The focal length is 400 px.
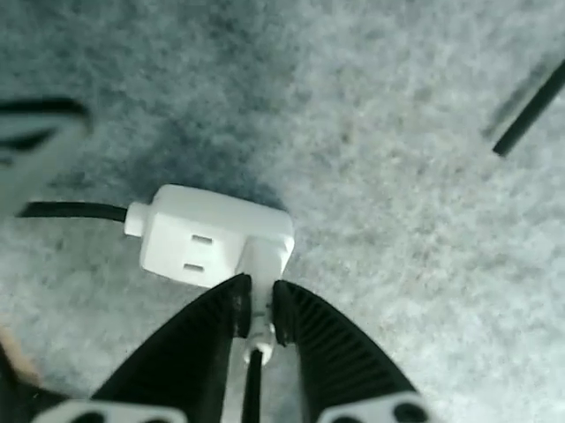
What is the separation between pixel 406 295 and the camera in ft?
0.48

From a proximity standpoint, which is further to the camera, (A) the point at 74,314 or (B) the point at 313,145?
(A) the point at 74,314

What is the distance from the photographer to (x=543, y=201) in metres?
0.12

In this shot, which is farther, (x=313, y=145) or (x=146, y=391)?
(x=313, y=145)

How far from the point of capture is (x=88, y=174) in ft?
0.37

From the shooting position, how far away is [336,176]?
0.375 feet

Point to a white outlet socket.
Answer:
(213, 236)

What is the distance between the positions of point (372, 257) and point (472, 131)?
0.166 ft

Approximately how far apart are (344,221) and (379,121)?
3.4cm

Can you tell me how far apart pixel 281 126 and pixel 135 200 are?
0.162 ft

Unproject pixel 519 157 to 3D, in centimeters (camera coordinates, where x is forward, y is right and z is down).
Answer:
(11.2, 6.4, -1.5)

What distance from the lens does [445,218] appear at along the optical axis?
12.5 cm

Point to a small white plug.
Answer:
[258, 333]

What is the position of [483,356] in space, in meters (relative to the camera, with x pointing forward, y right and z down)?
(0.171, 0.081, 0.062)

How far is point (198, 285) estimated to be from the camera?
0.14 metres

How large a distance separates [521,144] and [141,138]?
0.10 m

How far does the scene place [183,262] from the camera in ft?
0.43

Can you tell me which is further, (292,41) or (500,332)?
(500,332)

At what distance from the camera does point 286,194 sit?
4.64 inches
